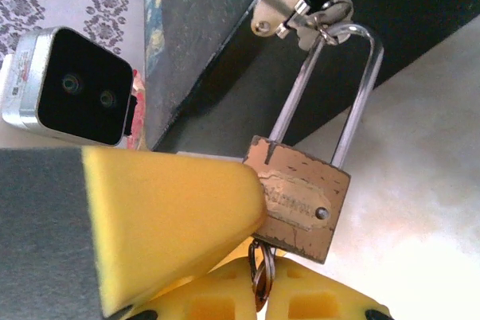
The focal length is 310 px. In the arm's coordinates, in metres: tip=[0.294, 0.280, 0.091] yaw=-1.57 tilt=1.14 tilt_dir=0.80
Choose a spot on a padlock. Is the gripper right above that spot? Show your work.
Padlock: at (294, 199)
Spot straight below the gripper: (408, 262)
Error right in the image ≈ 0.019 m, after correcting for the viewing angle (in raw pixels, the point is left of the landing spot)
Error up in the image ≈ 0.021 m
Image right, in the arm's axes = (cos(yaw), sin(yaw)) = (cos(-1.57), sin(-1.57)) = (0.001, -1.000)
Image up, in the arm's axes = (-sin(yaw), cos(yaw)) = (1.000, 0.001)
Move = error right · image right + error up · image up = 0.019 · (0.001, -1.000) + 0.021 · (1.000, 0.001) = (0.021, -0.019) m
Goal = tip + move = (0.294, 0.280) + (0.021, -0.019) = (0.315, 0.261) m
Distance to move = √(0.021² + (-0.019)²) = 0.028 m
Lined up (within 0.02 m)? 0.028 ≥ 0.02, so no
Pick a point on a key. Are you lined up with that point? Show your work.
Key: at (256, 271)
Spot straight below the gripper: (408, 262)
Error right in the image ≈ 0.010 m, after correcting for the viewing angle (in raw pixels, the point is left of the landing spot)
Error up in the image ≈ 0.003 m
Image right, in the arm's axes = (cos(yaw), sin(yaw)) = (cos(-1.57), sin(-1.57)) = (0.001, -1.000)
Image up, in the arm's axes = (-sin(yaw), cos(yaw)) = (1.000, 0.001)
Move = error right · image right + error up · image up = 0.010 · (0.001, -1.000) + 0.003 · (1.000, 0.001) = (0.003, -0.010) m
Goal = tip + move = (0.294, 0.280) + (0.003, -0.010) = (0.297, 0.270) m
Distance to move = √(0.003² + (-0.010)²) = 0.010 m
Lined up (within 0.02 m)? 0.010 < 0.02, so yes
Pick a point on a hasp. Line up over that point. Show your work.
Hasp: at (282, 8)
Spot straight below the gripper: (408, 262)
Error right in the image ≈ 0.018 m, after correcting for the viewing angle (in raw pixels, the point is left of the landing spot)
Error up in the image ≈ 0.080 m
Image right, in the arm's axes = (cos(yaw), sin(yaw)) = (cos(-1.57), sin(-1.57)) = (0.001, -1.000)
Image up, in the arm's axes = (-sin(yaw), cos(yaw)) = (1.000, 0.001)
Move = error right · image right + error up · image up = 0.018 · (0.001, -1.000) + 0.080 · (1.000, 0.001) = (0.080, -0.018) m
Goal = tip + move = (0.294, 0.280) + (0.080, -0.018) = (0.374, 0.262) m
Distance to move = √(0.080² + (-0.018)²) = 0.082 m
Lined up before the move (within 0.02 m)? 0.082 ≥ 0.02, so no
